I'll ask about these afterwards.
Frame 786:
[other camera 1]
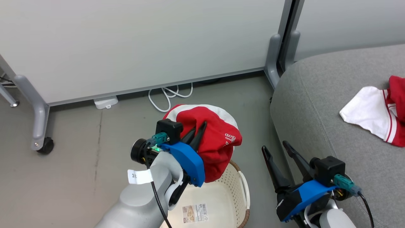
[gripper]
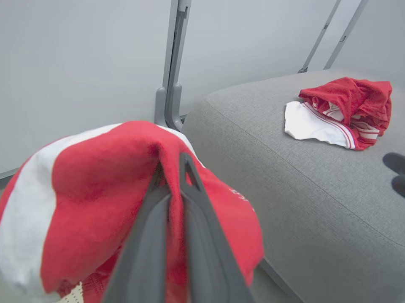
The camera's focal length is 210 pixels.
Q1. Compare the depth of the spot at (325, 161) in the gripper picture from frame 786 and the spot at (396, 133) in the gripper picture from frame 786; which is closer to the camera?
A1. The spot at (325, 161) in the gripper picture from frame 786.

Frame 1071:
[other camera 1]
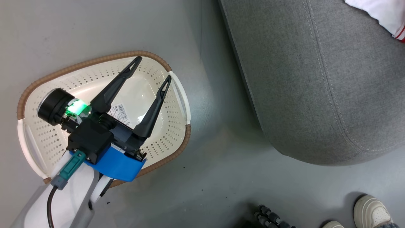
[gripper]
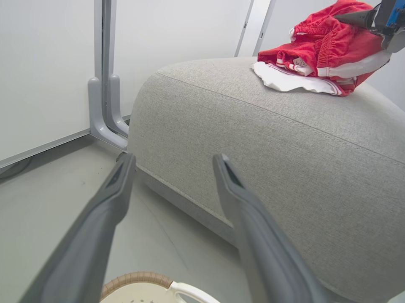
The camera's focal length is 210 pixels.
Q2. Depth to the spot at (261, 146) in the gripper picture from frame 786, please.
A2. 0.437 m.

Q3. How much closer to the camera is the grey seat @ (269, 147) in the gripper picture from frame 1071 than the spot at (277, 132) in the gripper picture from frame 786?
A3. 0.134 m.

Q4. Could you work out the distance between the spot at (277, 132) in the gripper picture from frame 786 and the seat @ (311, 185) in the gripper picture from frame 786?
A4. 0.126 m.

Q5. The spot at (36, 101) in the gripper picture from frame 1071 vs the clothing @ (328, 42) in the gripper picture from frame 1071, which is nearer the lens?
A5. The clothing @ (328, 42) in the gripper picture from frame 1071.

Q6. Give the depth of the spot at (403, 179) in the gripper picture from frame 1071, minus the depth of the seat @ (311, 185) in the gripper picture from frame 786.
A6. -0.116 m.

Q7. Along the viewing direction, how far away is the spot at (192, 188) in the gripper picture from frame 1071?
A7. 0.412 m.

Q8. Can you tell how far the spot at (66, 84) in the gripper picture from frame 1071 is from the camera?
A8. 0.501 m.

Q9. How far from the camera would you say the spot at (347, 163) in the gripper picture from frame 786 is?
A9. 0.399 m.

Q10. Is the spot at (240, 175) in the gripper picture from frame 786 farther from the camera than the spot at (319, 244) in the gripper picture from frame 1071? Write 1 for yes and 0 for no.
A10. 1

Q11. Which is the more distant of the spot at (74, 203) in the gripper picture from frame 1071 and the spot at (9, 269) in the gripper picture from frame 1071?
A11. The spot at (74, 203) in the gripper picture from frame 1071.

